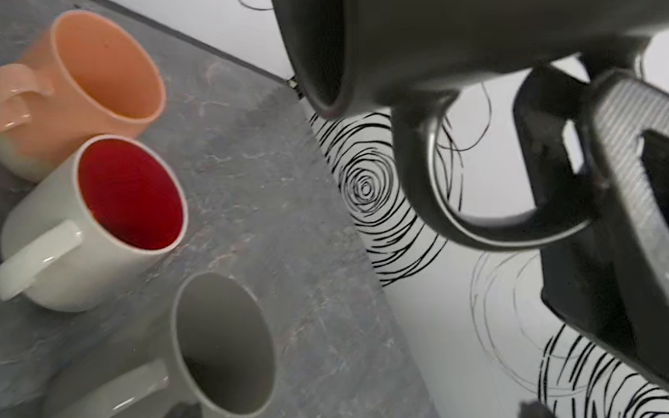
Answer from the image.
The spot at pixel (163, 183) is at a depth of 38.4 centimeters.
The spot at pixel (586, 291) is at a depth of 15.8 centimeters.
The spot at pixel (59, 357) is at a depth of 35.2 centimeters.
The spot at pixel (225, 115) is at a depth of 64.9 centimeters.
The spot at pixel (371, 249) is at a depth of 86.0 centimeters.
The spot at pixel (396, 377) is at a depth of 69.0 centimeters.
